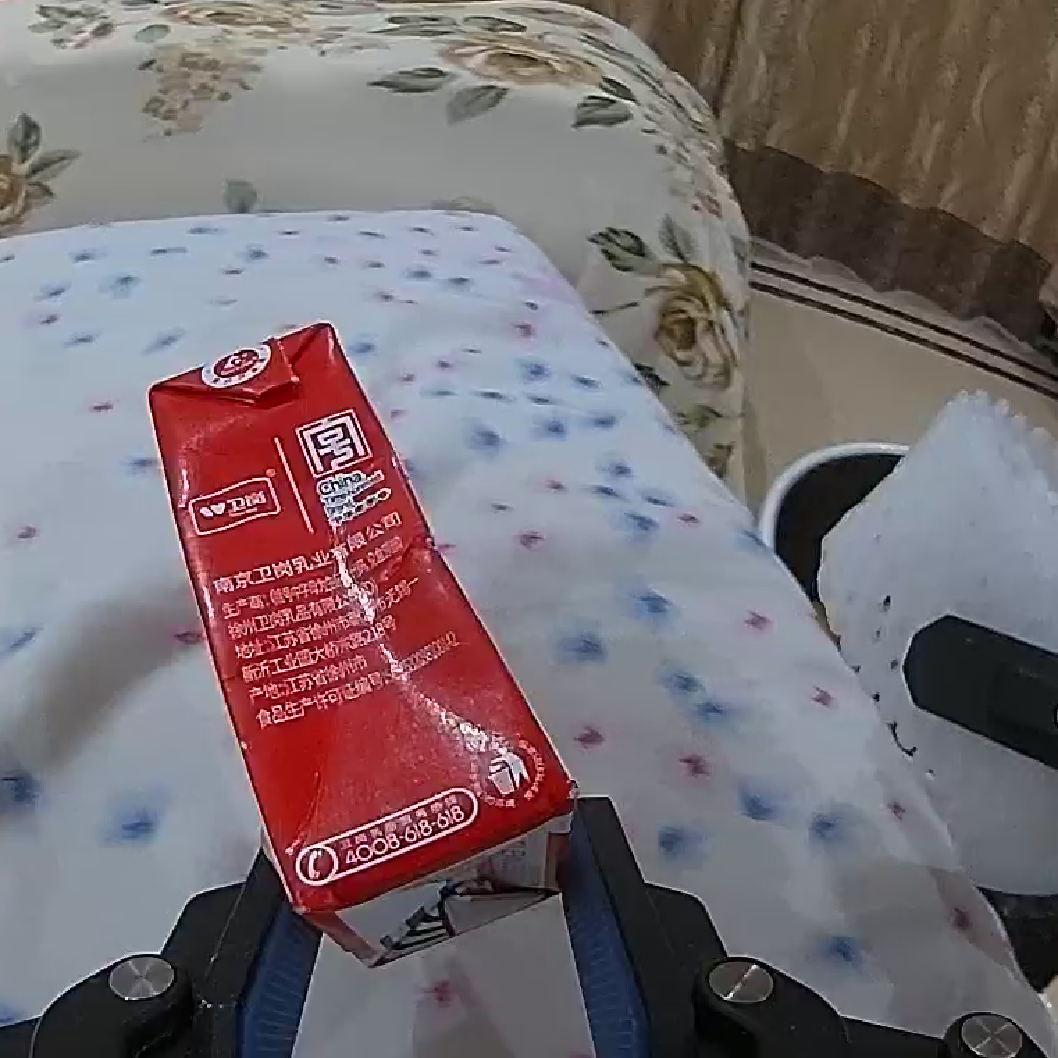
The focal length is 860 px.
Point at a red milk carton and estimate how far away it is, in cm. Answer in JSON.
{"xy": [413, 791], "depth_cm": 8.7}
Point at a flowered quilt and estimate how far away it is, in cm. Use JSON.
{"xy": [267, 95], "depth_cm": 79.3}
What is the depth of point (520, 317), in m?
0.314
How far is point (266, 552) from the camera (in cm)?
10.5
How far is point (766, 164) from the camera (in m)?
1.678
